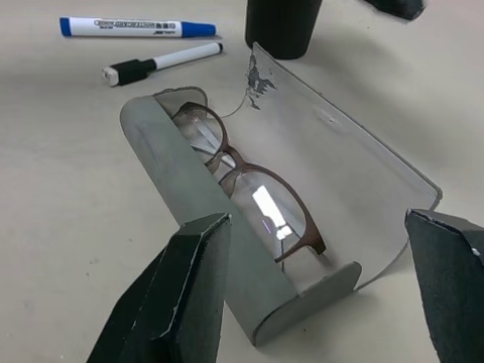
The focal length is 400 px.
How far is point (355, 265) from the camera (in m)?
0.16
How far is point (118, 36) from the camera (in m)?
0.33
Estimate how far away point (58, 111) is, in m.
0.24
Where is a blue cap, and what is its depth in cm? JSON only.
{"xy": [192, 29], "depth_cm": 34.2}
